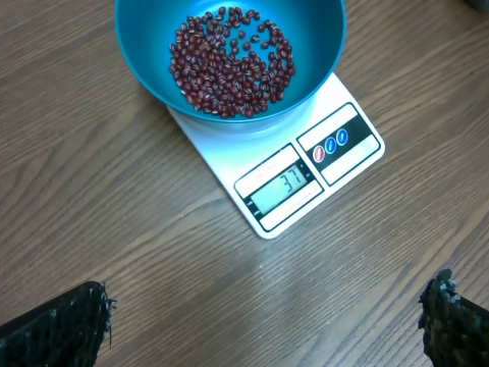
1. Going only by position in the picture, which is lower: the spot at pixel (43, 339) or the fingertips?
the spot at pixel (43, 339)
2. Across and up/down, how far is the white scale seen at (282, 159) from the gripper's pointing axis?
right by 1.2 centimeters; down by 4.2 centimeters
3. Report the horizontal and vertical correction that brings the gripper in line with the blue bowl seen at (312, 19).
right by 3.7 centimeters; up by 7.4 centimeters
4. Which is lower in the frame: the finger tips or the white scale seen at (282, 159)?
the finger tips
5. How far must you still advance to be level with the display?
~20.3 centimeters
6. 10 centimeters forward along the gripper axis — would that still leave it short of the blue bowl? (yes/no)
yes
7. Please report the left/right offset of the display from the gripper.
right by 1.4 centimeters
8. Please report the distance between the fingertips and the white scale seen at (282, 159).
~21.9 centimeters
